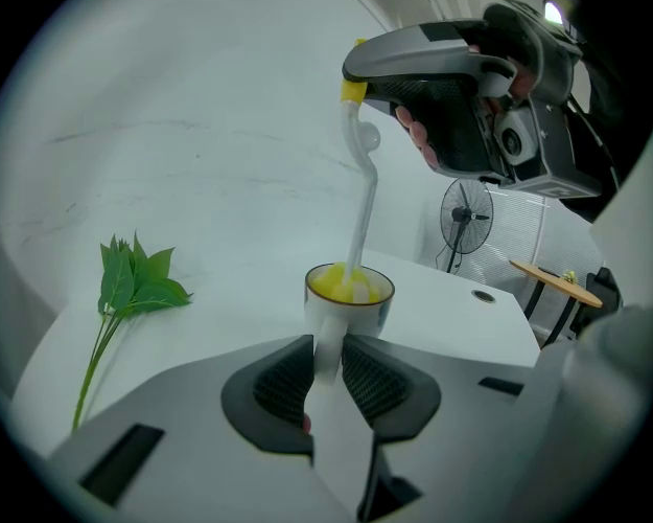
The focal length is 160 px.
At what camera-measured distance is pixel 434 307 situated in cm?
26.4

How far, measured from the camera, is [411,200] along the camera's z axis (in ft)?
3.585

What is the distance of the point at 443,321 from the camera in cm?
22.6

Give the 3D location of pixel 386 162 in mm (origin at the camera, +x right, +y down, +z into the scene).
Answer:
(305, -508, 703)

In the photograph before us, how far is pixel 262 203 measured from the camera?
1.192 ft

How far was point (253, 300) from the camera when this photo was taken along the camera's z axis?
263 mm

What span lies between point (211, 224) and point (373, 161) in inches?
26.72

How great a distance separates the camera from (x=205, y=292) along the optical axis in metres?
0.261

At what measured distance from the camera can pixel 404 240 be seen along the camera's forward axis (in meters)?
1.197

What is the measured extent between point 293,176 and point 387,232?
0.690m

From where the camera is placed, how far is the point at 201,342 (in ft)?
0.545

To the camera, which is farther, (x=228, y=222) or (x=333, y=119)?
(x=333, y=119)

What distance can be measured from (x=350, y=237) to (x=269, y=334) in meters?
0.523

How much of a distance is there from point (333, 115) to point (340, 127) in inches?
1.77

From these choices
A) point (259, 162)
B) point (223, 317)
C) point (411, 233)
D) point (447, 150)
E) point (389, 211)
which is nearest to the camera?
point (447, 150)

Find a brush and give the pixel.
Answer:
(367, 201)

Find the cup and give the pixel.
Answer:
(349,297)

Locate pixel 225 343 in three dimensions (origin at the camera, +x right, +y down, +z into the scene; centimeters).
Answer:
(-13.3, 10.8, 17.5)

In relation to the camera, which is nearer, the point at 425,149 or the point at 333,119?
the point at 425,149
